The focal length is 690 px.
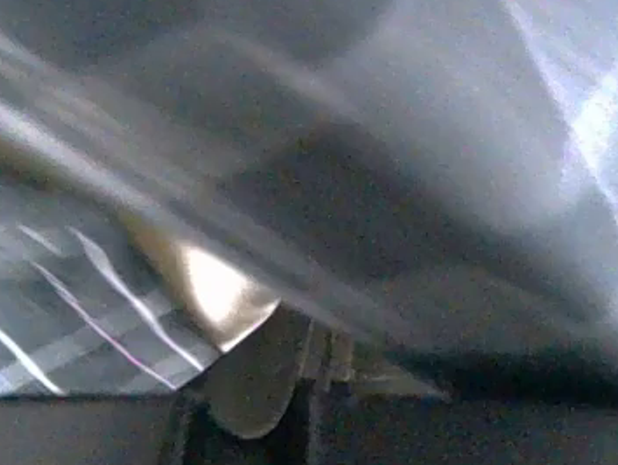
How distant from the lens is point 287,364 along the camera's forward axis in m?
0.090

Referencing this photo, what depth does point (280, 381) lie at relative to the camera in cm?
8.4

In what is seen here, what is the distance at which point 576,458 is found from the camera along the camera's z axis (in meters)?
0.032

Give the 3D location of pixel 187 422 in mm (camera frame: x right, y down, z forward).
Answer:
(-7, 11, 41)

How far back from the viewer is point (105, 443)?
0.034 metres

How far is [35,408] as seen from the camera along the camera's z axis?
0.117 feet

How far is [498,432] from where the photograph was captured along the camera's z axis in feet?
0.107

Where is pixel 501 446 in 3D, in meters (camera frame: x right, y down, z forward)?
(0.009, 0.010, 0.032)

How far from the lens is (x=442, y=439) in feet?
0.107

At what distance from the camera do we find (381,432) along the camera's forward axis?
33 mm

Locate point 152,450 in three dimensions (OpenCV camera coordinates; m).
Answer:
(-0.008, 0.011, 0.037)

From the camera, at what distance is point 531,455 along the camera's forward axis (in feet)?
0.104
